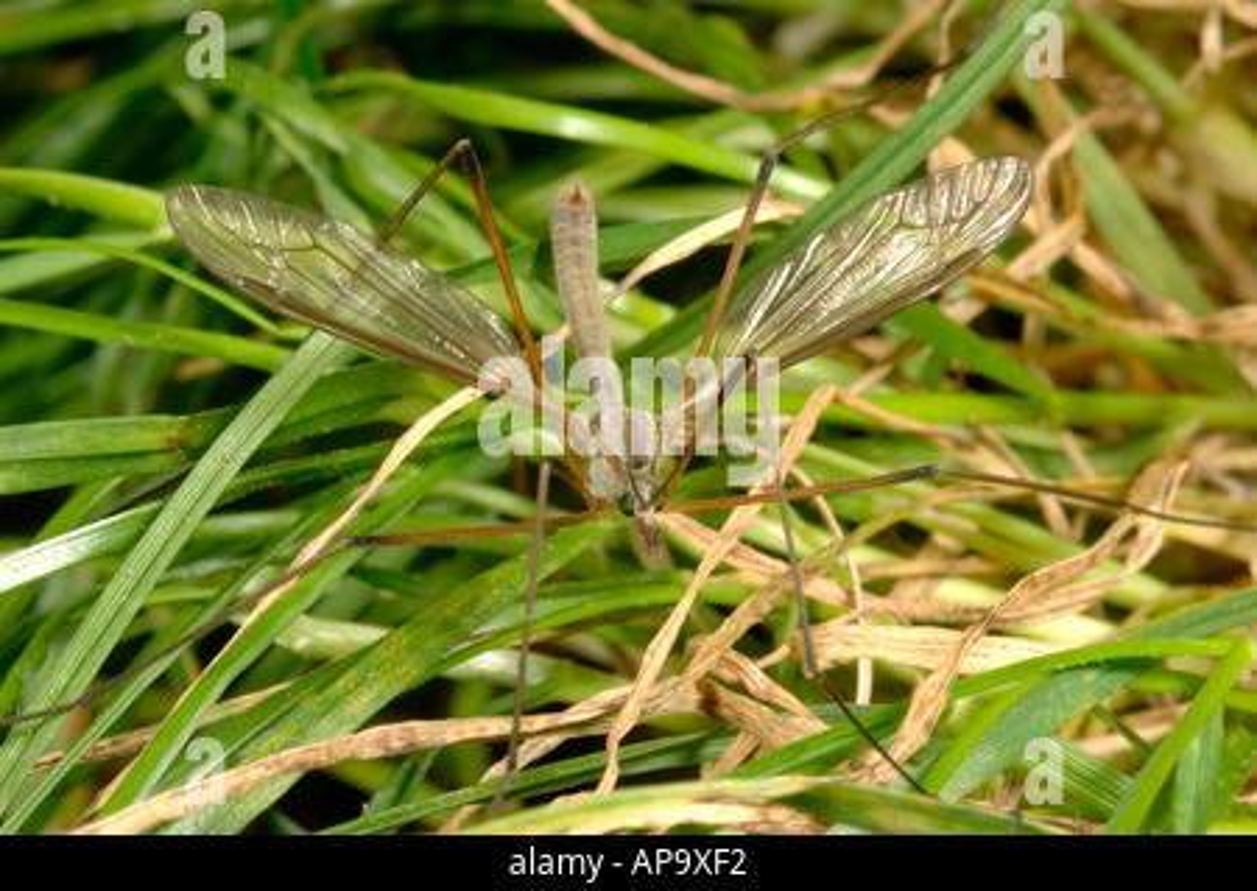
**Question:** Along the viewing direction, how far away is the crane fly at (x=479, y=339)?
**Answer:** It's about 9.1 centimetres away.

